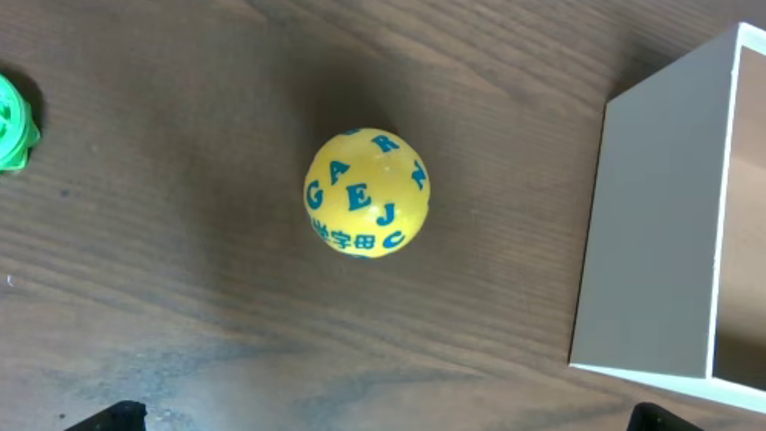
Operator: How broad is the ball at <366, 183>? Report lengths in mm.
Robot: 62 millimetres
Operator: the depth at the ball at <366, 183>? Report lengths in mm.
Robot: The camera is 230 millimetres from the ball at <366, 183>.
